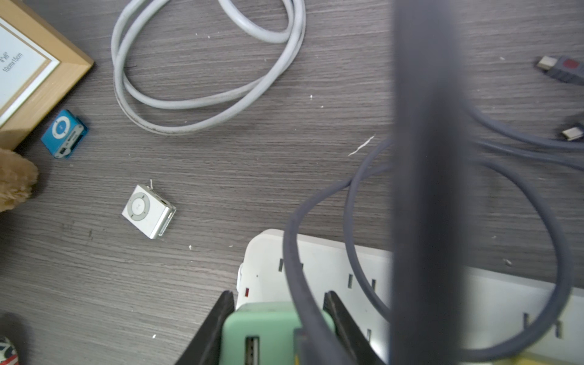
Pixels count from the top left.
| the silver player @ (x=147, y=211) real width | 40 millimeters |
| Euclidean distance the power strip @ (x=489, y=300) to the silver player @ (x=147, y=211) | 231 millimeters |
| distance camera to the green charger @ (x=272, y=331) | 68 millimeters |
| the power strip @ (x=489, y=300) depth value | 107 millimeters |
